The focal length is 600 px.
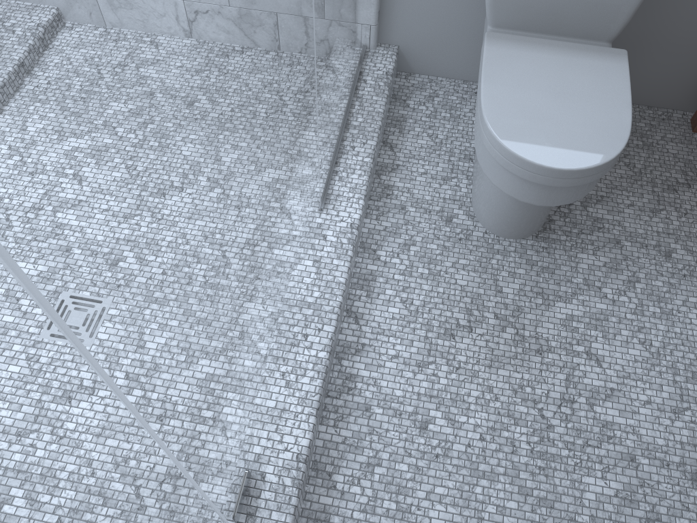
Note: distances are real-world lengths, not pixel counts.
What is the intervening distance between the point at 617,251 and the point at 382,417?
85 centimetres

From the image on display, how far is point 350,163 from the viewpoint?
177cm

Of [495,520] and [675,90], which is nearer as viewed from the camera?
[495,520]

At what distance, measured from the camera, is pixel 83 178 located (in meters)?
2.23

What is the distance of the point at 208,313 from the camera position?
68.3 inches

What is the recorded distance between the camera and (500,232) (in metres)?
1.75

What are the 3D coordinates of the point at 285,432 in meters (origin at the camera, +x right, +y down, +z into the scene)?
(-0.14, 0.38, 1.33)

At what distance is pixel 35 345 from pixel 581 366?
1754 millimetres

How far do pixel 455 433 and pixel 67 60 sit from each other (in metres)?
2.15

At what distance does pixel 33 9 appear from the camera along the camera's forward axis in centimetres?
259

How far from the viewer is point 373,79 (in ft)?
6.45

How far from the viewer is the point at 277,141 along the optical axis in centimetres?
203

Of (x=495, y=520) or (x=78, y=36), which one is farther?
(x=78, y=36)

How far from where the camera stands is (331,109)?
247 cm

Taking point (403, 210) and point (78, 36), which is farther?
point (78, 36)

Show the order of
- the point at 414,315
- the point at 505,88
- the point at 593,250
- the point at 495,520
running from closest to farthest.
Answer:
the point at 495,520, the point at 505,88, the point at 414,315, the point at 593,250

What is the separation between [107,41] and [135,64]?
0.22 metres

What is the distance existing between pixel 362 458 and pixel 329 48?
1.69 metres

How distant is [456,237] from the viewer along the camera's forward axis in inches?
69.2

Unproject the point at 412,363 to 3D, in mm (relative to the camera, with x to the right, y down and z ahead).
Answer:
(162, 261, 1541)

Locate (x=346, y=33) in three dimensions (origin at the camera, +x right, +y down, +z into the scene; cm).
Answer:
(-1, -99, 261)

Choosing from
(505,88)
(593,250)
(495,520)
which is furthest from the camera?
(593,250)

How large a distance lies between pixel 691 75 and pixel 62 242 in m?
2.21
